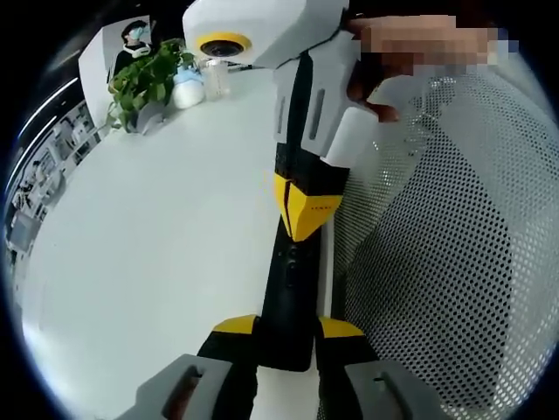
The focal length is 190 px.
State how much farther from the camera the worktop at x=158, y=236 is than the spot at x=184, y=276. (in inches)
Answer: 0.9 inches.
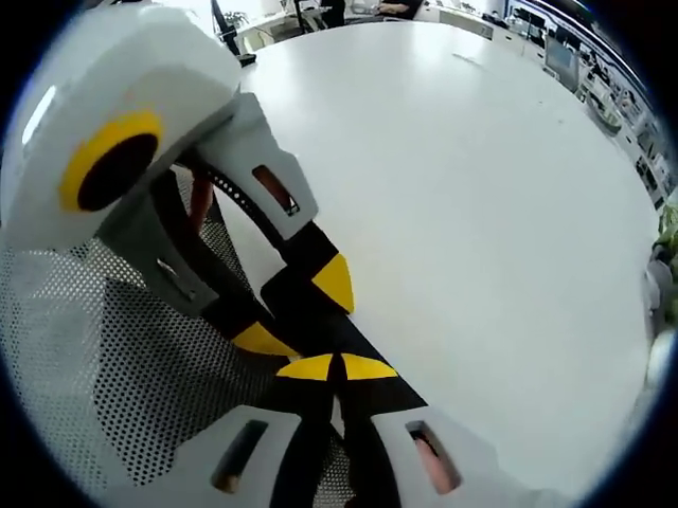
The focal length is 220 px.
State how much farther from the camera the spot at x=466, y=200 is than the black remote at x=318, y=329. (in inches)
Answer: 1.4 inches.
